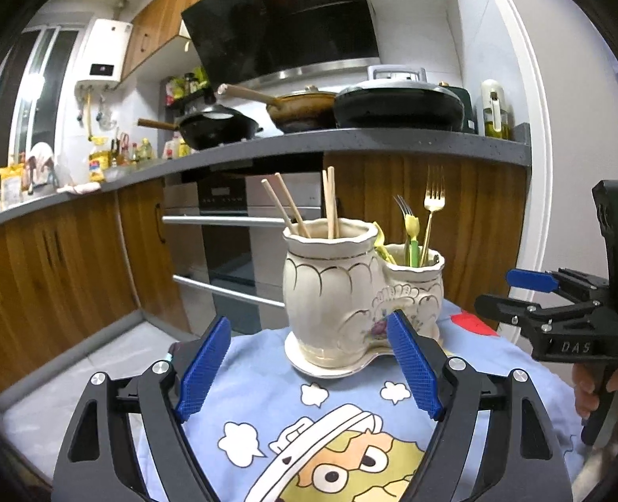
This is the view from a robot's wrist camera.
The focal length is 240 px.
depth of the surface at x=244, y=445
Use mm. Number only.
=> 150
How much farther than the surface at x=454, y=88 is the surface at x=143, y=156 from the camera? Use mm. Number only.
=> 610
Is the surface at x=211, y=147 more than 700 millimeters from where the picture was taken?
=> yes
How far back from the lens is the surface at x=261, y=396? Use mm. Number only.
=> 205
